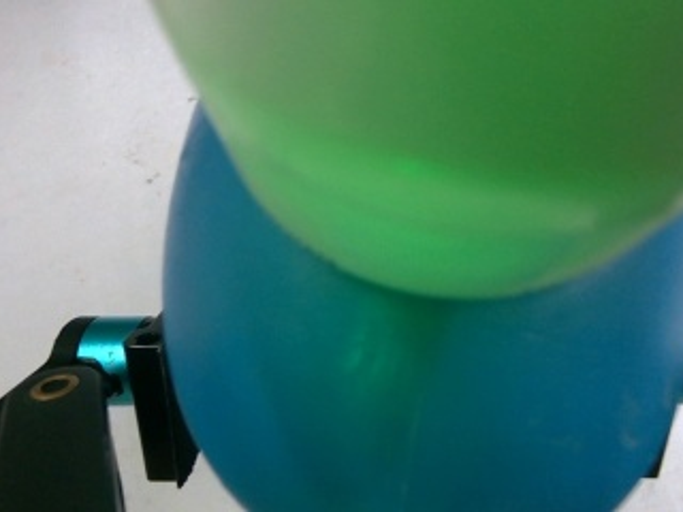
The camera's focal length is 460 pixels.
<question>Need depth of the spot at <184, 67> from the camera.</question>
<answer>25.6 cm.</answer>
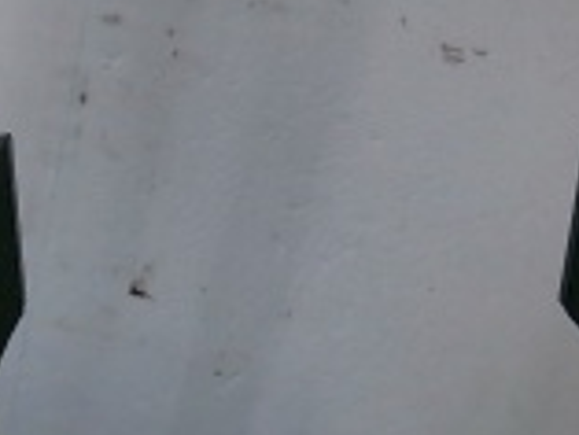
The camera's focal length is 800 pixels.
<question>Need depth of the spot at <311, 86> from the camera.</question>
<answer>29.0 cm.</answer>
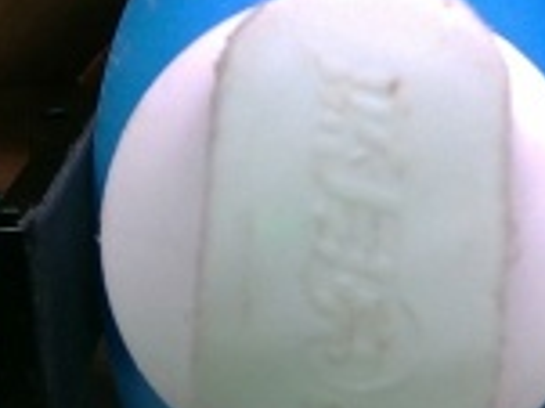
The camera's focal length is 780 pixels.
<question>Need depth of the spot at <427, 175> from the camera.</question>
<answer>6.4 cm.</answer>
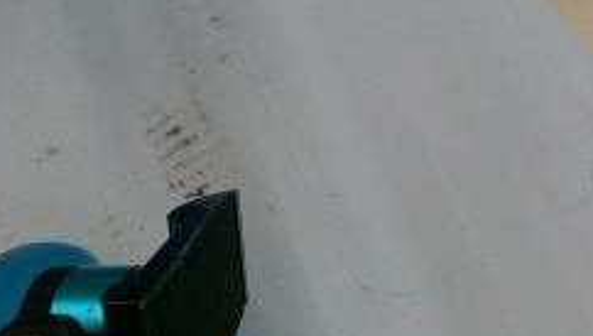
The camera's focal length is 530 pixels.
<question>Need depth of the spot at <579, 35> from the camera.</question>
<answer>35.2 cm.</answer>
